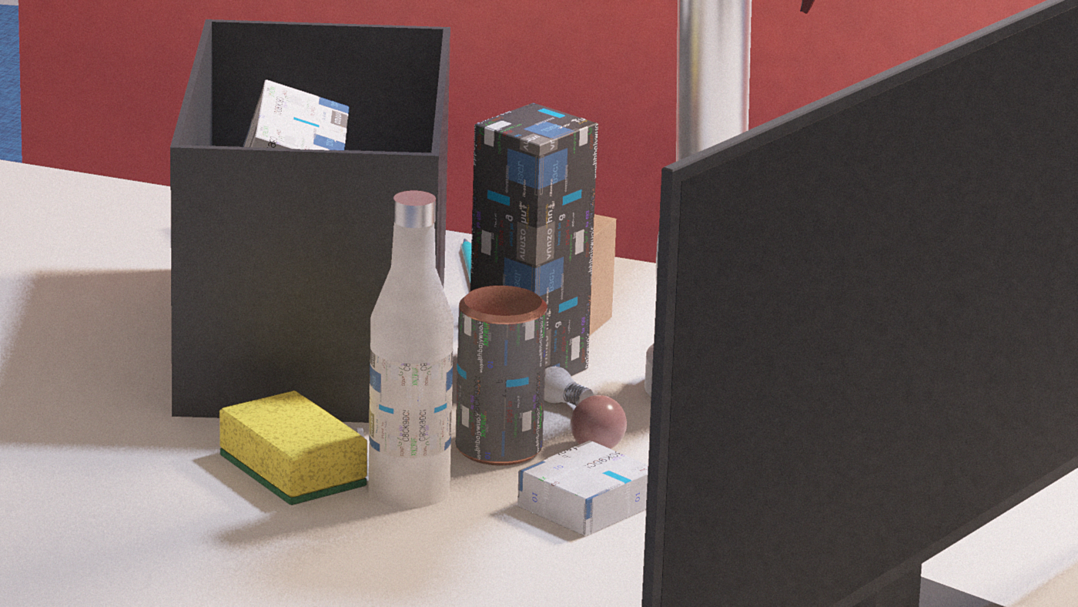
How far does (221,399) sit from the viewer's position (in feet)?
9.57

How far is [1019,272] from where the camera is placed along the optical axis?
2560mm

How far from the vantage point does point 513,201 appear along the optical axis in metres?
2.94

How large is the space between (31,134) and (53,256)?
1.815 ft

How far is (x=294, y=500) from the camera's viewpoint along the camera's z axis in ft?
9.14

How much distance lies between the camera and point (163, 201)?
334.0cm

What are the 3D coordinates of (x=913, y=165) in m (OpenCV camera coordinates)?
(0.237, -0.087, 2.410)

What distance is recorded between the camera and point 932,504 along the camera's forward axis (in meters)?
2.55

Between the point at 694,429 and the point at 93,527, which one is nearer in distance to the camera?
the point at 694,429

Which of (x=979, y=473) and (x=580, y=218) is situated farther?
(x=580, y=218)

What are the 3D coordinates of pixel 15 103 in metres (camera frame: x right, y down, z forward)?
(-0.774, -0.296, 5.645)

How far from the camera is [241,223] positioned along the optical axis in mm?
2862

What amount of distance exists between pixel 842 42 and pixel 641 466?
2.468ft

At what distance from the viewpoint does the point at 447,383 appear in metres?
2.77

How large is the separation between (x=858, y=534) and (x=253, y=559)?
46.8 cm

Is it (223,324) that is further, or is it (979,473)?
(223,324)

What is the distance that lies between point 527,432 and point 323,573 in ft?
0.79
